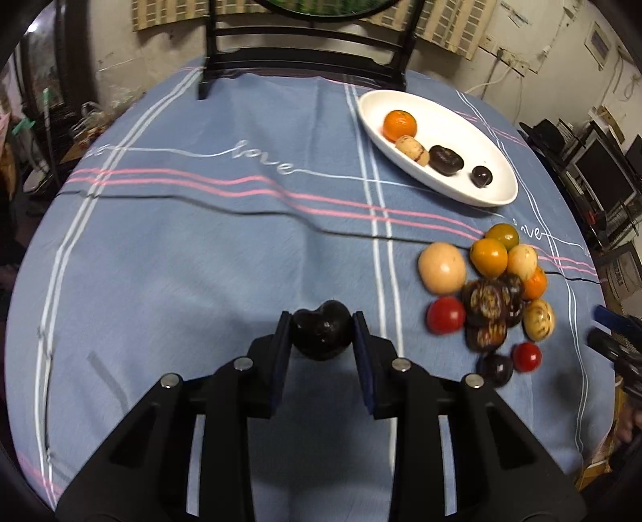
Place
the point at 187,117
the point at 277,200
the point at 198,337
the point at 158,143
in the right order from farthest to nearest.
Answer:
the point at 187,117 > the point at 158,143 > the point at 277,200 > the point at 198,337

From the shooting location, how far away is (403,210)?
0.233 metres

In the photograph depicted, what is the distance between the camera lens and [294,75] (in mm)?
364

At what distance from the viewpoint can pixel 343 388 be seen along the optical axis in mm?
143

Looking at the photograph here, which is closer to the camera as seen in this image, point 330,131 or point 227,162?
point 227,162

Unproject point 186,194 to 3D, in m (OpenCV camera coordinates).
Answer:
(-0.121, -0.054, 0.194)

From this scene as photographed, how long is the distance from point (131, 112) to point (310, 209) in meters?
0.340

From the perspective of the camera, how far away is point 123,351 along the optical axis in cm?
12.4

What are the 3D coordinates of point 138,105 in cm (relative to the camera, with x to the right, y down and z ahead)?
(-29.9, -24.5, 26.4)

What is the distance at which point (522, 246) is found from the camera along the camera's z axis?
0.183 meters

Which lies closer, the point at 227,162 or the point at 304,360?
the point at 304,360

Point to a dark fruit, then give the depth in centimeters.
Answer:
[321, 335], 10.8 centimeters

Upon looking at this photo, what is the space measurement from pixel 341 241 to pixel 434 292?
0.090 metres

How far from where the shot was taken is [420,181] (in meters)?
0.243

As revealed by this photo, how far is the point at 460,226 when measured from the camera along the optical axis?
0.783 ft

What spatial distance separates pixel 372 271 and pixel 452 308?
70mm

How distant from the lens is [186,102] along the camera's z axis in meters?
0.279

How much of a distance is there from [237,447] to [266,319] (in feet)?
0.382
